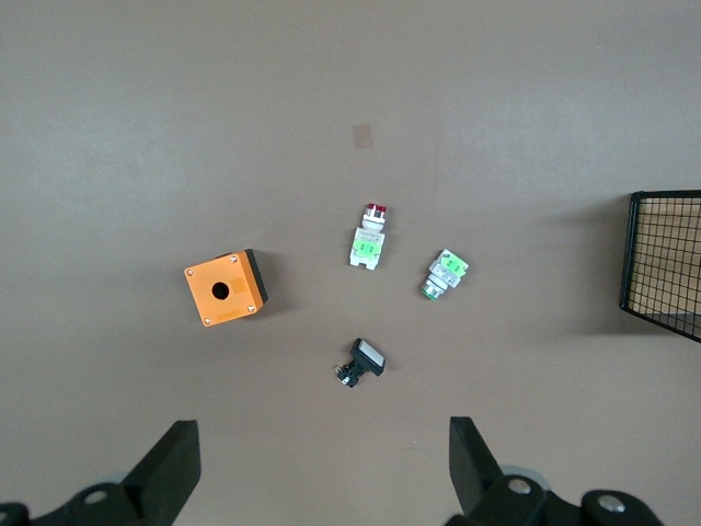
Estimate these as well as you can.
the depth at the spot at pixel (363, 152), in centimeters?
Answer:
I'd estimate 54.5 cm.
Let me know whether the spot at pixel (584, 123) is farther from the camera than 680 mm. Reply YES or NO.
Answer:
NO
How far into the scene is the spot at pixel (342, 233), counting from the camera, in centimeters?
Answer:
That's 56.3 cm.
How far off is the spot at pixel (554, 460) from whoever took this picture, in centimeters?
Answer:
It's 60.9 cm away.
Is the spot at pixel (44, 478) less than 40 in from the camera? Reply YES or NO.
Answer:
YES
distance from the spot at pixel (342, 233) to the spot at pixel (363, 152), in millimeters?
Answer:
Somewhere around 108 mm.
